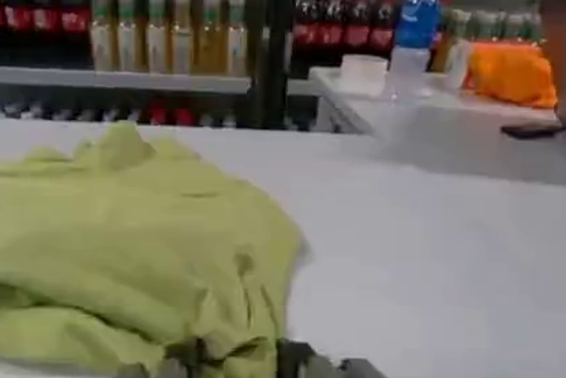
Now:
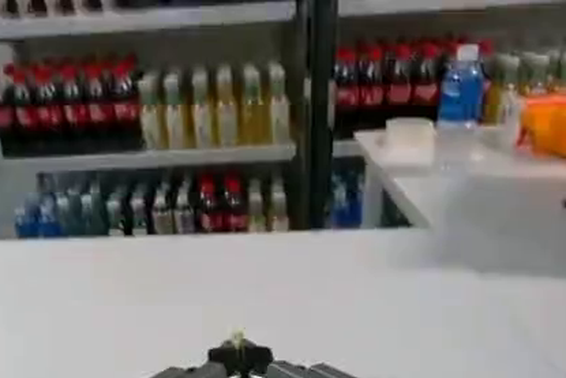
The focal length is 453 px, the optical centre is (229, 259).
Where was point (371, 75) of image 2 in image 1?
[331, 13]
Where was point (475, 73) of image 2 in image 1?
[433, 2]
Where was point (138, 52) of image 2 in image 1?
out of view
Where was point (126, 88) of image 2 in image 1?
out of view
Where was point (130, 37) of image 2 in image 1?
out of view
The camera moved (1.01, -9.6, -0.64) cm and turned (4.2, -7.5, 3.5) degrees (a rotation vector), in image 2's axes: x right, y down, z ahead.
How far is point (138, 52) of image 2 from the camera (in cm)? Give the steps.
In image 1: out of view, so can't triangulate
Depth ≈ 147.1 cm
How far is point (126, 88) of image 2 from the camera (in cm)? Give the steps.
In image 1: out of view, so can't triangulate
Depth ≈ 124.8 cm
